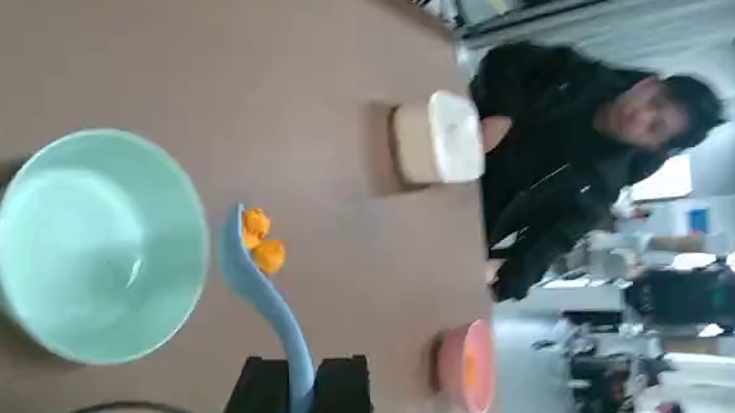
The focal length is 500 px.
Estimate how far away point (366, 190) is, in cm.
60.4
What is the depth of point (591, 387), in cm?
676.0
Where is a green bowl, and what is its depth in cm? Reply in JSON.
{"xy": [94, 239], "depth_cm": 29.5}
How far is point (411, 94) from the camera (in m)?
0.75
